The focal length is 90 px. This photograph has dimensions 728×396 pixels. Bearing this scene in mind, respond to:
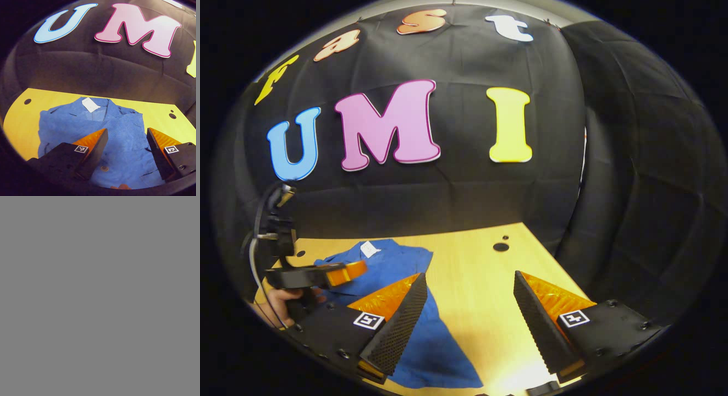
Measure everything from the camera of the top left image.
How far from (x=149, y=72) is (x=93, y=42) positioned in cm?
33.0

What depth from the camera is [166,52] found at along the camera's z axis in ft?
0.88

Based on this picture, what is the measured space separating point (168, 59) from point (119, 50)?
0.836 feet

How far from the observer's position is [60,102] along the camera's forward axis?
476mm

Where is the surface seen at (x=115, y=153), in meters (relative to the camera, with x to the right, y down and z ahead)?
(0.040, 0.195, 0.219)

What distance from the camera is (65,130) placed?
29.9 centimetres

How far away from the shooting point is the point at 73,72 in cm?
43.1

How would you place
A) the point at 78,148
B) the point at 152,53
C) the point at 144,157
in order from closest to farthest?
1. the point at 78,148
2. the point at 144,157
3. the point at 152,53

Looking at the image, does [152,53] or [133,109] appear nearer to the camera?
[152,53]

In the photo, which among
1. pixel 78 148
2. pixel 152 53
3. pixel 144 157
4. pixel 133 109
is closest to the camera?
pixel 78 148

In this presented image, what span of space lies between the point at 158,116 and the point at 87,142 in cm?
47.0

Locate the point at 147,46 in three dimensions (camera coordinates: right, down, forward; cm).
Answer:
(19.5, -27.2, 27.8)

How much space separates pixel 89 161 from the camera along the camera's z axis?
2.63 inches

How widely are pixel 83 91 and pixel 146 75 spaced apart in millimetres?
373

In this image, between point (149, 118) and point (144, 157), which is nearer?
point (144, 157)

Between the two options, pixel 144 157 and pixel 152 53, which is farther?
pixel 152 53

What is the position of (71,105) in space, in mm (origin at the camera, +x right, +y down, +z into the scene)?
(-142, 43, 434)

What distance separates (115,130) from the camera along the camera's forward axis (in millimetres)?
290

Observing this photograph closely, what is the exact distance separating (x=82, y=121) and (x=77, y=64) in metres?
0.30

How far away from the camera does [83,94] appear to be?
53.6cm

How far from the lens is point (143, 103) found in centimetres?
50.7

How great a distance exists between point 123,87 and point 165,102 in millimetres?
362

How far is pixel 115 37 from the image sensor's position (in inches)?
11.19
